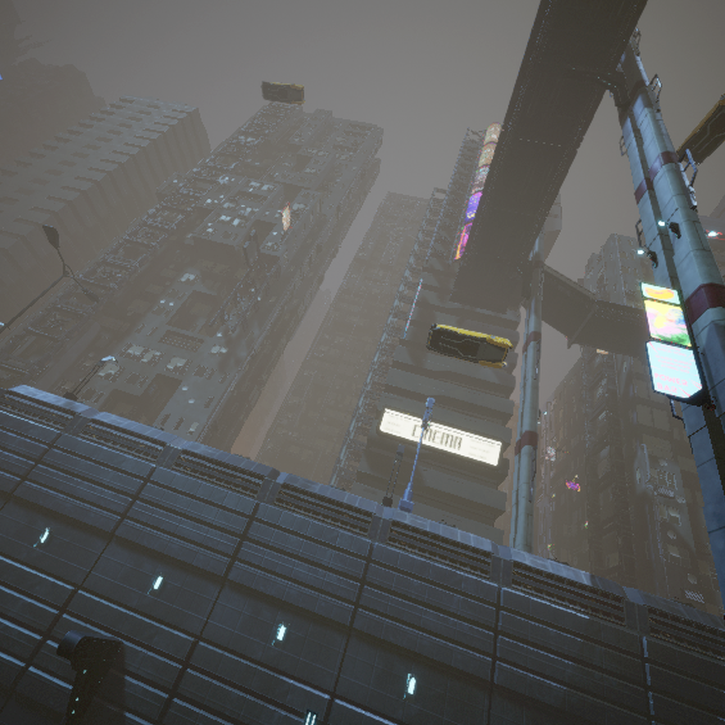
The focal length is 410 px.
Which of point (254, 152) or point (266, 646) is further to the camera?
point (254, 152)

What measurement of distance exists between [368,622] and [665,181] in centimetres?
2244

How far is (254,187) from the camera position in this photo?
57952 mm

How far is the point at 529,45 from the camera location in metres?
27.4

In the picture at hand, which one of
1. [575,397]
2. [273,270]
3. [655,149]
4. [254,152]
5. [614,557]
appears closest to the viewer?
[655,149]

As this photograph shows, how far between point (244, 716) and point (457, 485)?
21.9m

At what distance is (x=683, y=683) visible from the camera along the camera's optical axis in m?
17.7

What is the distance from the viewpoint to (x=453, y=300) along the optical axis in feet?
147

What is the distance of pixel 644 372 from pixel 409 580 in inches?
1378

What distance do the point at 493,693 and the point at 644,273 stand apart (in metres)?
52.7

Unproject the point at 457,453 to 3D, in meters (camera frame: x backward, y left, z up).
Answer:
(-35.49, -7.96, -7.64)

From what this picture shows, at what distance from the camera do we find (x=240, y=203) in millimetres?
55261

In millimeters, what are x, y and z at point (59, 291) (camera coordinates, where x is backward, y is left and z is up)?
(-47772, 36490, 8557)

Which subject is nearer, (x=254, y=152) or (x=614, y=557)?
(x=614, y=557)

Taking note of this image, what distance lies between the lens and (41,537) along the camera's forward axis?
19421 mm

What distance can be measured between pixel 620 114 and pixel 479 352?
680 inches

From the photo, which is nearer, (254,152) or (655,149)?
(655,149)

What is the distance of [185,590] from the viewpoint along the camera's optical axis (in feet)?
61.0

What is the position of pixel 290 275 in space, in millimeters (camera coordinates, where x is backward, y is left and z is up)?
(-51598, 9276, 11216)

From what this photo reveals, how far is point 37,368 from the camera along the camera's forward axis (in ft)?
127

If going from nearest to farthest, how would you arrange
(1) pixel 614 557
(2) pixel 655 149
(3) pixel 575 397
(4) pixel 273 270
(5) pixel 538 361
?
(2) pixel 655 149 → (5) pixel 538 361 → (1) pixel 614 557 → (4) pixel 273 270 → (3) pixel 575 397

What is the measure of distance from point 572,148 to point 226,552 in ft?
118

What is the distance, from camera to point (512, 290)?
4229 cm
